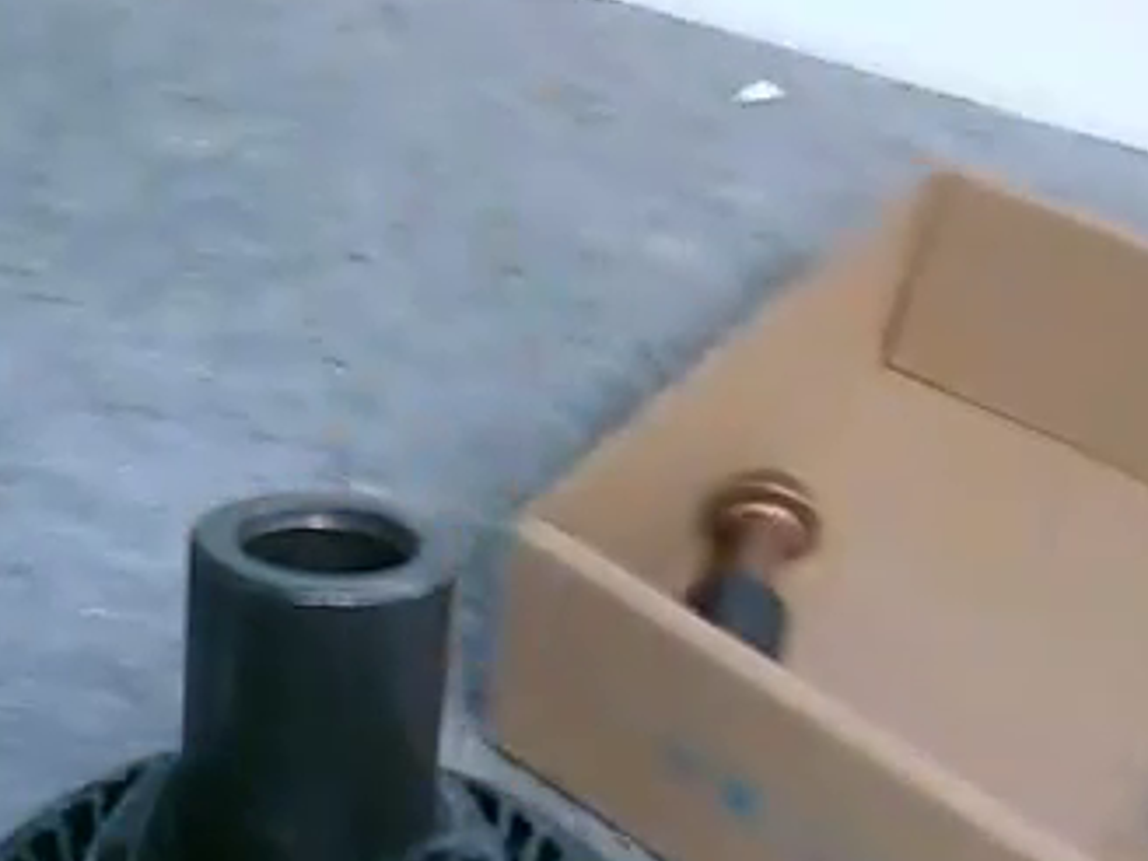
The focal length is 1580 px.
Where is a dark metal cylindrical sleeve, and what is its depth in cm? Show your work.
Position in the image: (306, 796)
Edge pixels: (181, 758), (436, 774)
Apparent size = √((436 − 181)² + (774 − 758)²) = 256 px
Real size ≈ 1.8 cm
Depth = focal length × real size / apparent size = 1580 × 1.8 / 256 = 11.1 cm
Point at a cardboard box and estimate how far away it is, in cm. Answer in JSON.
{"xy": [1125, 484], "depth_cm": 32.7}
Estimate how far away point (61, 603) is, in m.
0.295
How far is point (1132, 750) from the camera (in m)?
0.276
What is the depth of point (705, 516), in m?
0.303
